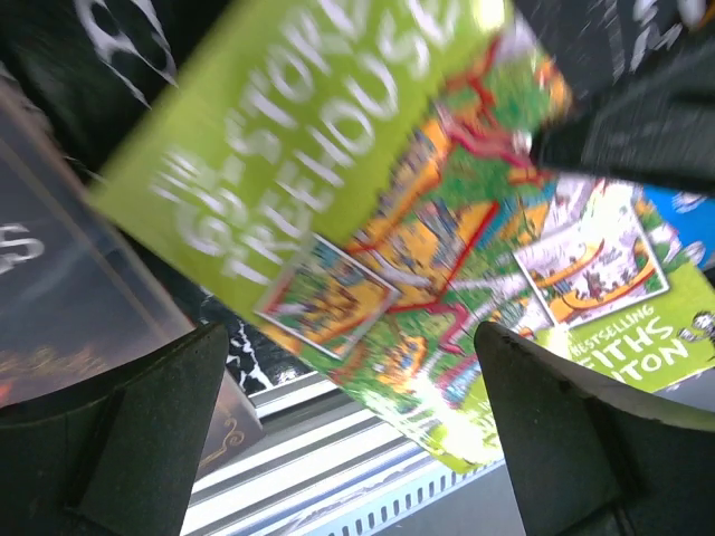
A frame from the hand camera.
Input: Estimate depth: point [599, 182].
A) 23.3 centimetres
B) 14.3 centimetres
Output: B
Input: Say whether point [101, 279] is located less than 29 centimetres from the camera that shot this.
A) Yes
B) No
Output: A
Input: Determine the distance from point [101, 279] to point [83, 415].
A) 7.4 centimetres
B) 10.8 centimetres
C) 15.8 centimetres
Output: B
